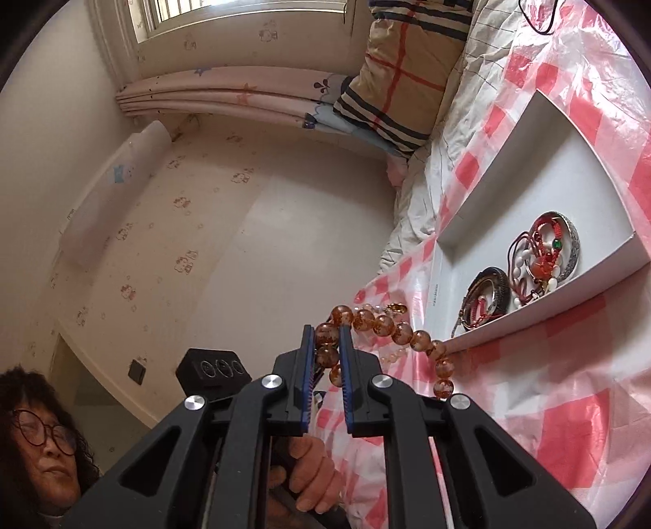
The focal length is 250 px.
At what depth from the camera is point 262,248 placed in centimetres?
101.6

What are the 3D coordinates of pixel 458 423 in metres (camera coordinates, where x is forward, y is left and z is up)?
(0.054, -0.037, -0.043)

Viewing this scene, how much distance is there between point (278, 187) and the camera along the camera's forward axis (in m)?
1.15

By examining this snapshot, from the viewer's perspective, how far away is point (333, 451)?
0.45 metres

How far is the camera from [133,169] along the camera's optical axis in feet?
3.33

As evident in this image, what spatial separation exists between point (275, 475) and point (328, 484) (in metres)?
0.05

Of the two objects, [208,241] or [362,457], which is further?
[208,241]

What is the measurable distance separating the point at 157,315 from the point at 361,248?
0.92 m

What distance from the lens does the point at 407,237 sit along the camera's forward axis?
2.400 ft

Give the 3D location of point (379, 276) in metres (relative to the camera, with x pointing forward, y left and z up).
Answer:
(0.786, -0.166, -0.012)

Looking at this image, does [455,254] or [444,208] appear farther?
[444,208]

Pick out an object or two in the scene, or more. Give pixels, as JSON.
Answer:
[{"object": "amber bead bracelet", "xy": [391, 332]}]

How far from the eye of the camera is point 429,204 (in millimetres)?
660

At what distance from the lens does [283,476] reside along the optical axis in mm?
158

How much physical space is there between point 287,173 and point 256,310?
70.2cm

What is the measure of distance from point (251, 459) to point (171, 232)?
1258 mm

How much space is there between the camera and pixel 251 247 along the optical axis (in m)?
1.02

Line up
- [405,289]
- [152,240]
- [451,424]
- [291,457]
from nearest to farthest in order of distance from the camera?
[451,424] < [291,457] < [405,289] < [152,240]
